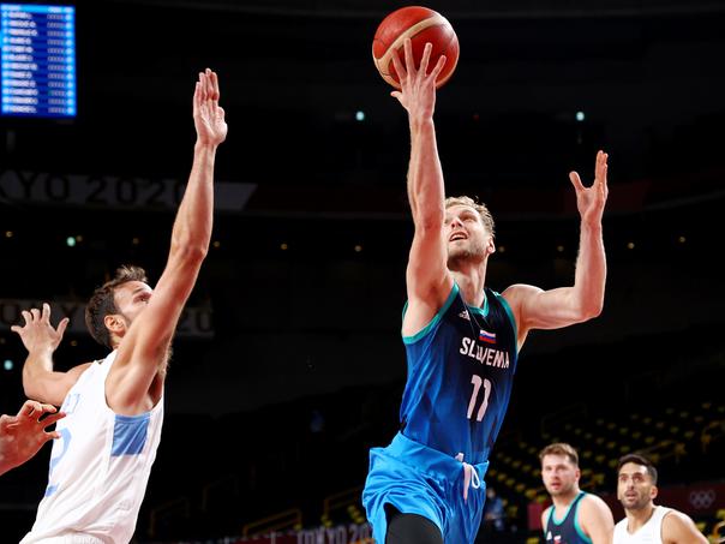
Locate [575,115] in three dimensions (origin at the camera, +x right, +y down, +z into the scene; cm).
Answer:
(439, -321, 2245)

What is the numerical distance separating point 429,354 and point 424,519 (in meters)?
0.66

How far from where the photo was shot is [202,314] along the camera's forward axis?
2036 cm

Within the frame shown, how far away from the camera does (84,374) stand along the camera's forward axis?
14.4 ft

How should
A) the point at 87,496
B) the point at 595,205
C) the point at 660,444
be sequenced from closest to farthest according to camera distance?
the point at 87,496 → the point at 595,205 → the point at 660,444

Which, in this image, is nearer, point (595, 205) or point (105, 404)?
point (105, 404)

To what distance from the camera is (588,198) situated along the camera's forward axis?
16.0 feet

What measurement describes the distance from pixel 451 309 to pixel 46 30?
589 inches

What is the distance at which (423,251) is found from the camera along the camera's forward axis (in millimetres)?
4245

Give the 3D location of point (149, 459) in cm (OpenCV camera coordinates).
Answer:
(-81, 72, 414)

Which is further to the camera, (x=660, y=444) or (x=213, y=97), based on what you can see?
(x=660, y=444)

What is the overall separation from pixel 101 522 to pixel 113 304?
97 centimetres

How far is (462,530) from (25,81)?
14977mm

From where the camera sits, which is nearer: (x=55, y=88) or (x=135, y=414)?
(x=135, y=414)

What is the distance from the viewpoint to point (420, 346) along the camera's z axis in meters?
4.42

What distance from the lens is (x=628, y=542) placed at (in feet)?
27.3

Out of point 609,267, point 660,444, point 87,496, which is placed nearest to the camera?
point 87,496

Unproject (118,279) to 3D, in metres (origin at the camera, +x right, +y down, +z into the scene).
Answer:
(-1.05, 0.03, 4.68)

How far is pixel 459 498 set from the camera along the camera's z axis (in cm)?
440

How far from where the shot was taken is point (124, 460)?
13.2 ft

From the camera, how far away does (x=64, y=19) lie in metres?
17.8

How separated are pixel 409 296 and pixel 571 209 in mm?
16761

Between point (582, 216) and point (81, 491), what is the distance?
250 centimetres
